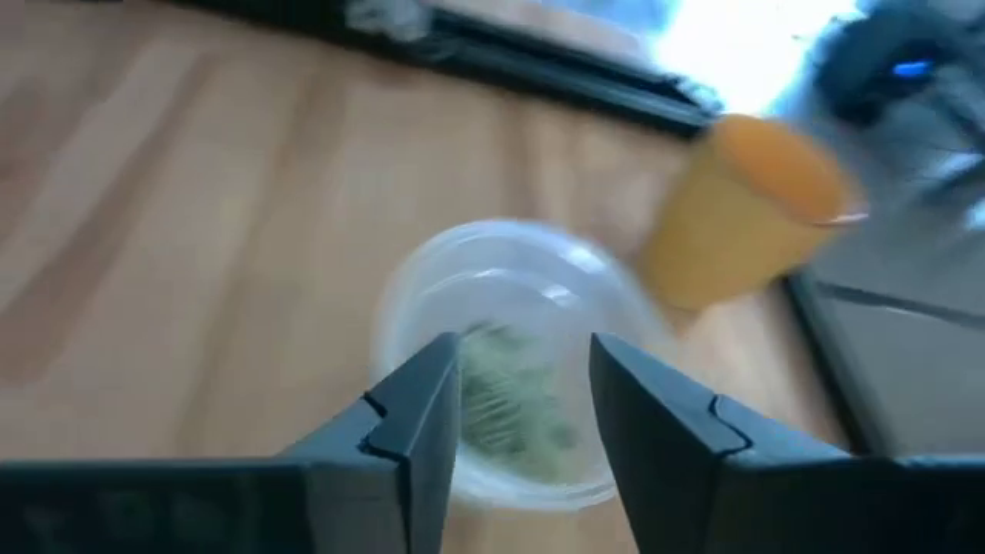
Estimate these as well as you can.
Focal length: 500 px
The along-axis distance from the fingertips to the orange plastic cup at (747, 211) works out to 5.8 inches.
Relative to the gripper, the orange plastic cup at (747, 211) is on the right.
